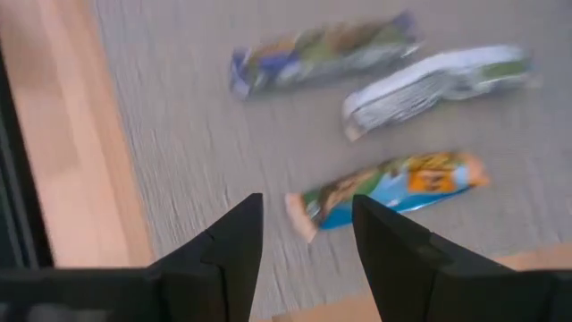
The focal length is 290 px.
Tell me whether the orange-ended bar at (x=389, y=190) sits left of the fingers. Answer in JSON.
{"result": false}

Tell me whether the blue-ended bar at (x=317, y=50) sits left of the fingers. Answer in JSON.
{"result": false}

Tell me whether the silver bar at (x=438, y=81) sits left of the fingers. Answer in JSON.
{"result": false}

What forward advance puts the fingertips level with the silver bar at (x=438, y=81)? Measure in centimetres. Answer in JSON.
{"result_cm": 8.8}

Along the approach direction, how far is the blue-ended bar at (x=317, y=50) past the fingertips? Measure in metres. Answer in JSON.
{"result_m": 0.107}

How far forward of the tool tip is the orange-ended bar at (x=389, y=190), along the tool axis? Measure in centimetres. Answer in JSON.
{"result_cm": 7.0}

